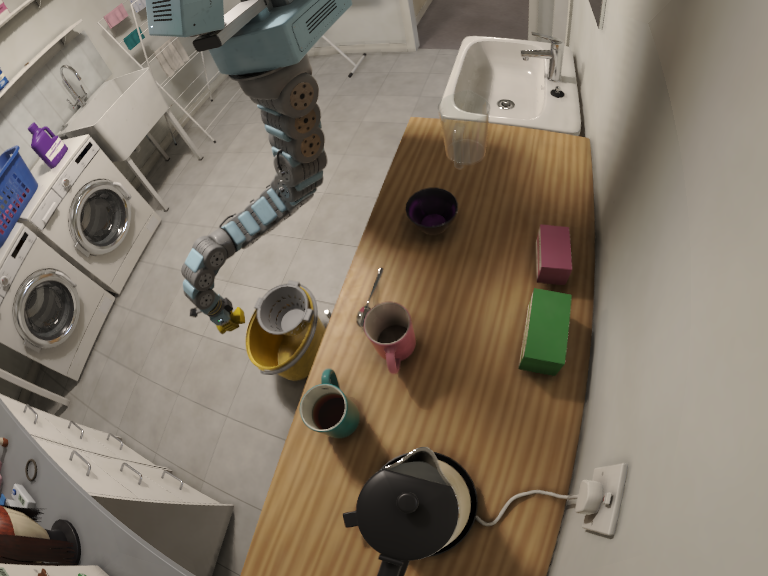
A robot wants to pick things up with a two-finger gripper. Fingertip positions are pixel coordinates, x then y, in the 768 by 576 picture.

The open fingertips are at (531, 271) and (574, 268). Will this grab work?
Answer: Yes

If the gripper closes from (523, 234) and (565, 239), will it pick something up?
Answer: No

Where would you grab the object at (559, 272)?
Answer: [[532, 256], [572, 256]]

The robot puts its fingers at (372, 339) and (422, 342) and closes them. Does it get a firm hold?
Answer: No

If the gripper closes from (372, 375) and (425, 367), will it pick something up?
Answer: No

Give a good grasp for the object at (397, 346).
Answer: [[372, 350], [416, 321]]

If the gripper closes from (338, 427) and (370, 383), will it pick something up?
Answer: No

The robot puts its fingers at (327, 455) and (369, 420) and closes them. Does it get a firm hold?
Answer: No

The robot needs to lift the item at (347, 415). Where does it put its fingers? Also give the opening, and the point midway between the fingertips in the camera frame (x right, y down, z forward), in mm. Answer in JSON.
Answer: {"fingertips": [[323, 437], [350, 395]], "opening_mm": 90, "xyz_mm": [-82, 225, 656]}

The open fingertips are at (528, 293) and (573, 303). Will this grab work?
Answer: No

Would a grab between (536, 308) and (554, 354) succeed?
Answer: No

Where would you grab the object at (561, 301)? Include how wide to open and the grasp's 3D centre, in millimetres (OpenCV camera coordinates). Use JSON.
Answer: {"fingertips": [[521, 326], [569, 335]], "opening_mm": 90, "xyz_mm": [283, 75, 643]}

